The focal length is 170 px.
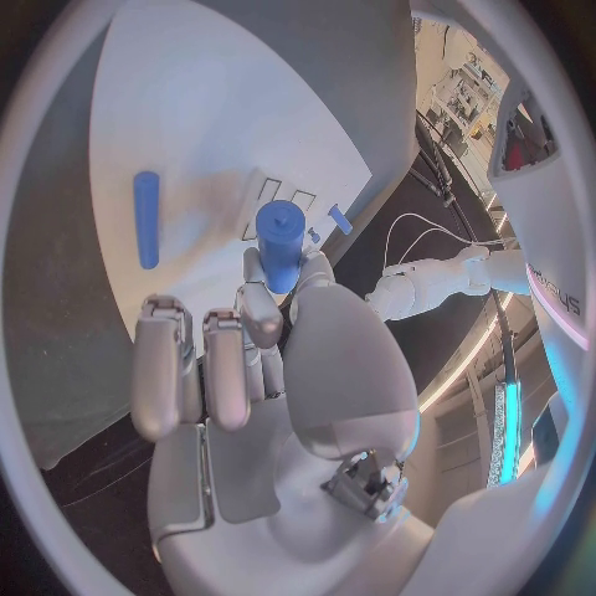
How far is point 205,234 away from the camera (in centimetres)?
12.7

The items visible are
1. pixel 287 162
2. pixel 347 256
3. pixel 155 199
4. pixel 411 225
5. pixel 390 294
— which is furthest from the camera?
pixel 347 256

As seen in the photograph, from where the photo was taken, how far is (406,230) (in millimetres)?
621

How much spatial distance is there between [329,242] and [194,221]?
378 mm

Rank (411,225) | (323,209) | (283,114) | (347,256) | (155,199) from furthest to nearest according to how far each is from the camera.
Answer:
1. (347,256)
2. (411,225)
3. (323,209)
4. (283,114)
5. (155,199)

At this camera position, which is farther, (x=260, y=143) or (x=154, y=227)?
(x=260, y=143)

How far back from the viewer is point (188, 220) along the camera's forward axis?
0.345ft

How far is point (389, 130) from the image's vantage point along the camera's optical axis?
20.2 cm

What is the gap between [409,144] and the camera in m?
0.305

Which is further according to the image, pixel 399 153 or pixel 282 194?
pixel 399 153

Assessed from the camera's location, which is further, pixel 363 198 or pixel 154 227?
pixel 363 198

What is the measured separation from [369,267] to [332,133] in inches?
27.44

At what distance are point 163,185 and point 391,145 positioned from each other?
380 millimetres

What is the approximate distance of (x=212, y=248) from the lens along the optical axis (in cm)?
14.7

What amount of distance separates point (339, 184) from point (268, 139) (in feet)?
0.523

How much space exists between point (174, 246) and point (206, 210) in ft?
0.113

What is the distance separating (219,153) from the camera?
0.286 feet

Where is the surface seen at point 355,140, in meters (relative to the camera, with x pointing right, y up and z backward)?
(0.084, 0.164, -0.173)

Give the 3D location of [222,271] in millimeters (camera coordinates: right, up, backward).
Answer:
(-80, 24, -183)

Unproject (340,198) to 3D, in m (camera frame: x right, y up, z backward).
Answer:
(0.086, 0.139, -0.266)

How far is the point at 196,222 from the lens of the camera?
11.3 cm

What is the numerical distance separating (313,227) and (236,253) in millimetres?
145

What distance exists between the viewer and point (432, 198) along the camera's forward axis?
52.0 cm
